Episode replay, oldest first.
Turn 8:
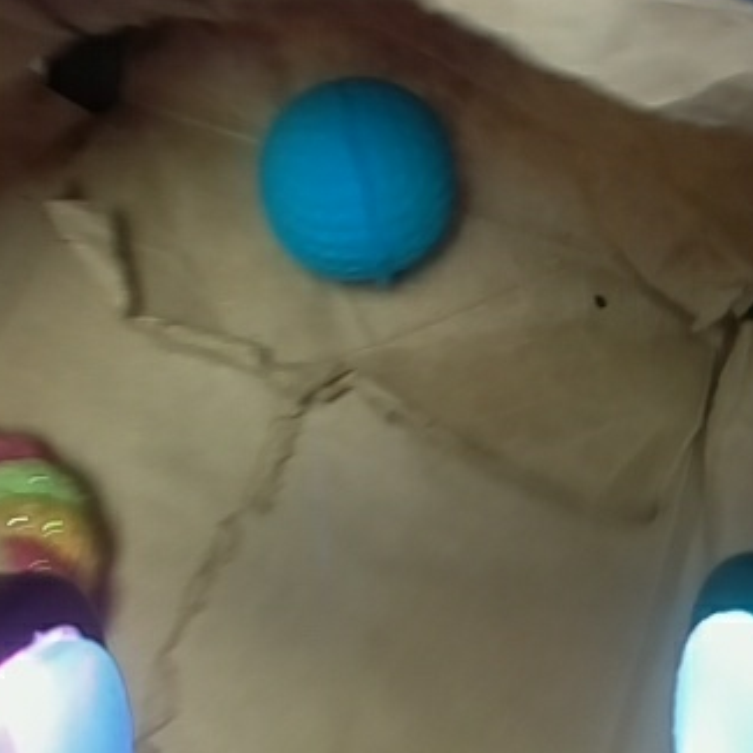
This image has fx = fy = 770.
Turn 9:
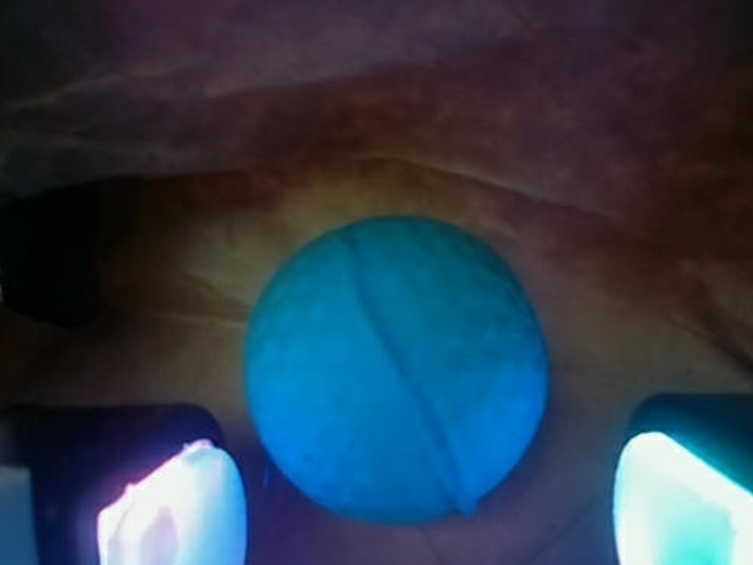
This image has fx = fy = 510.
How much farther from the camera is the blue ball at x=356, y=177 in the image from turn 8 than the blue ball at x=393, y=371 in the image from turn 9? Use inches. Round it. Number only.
3
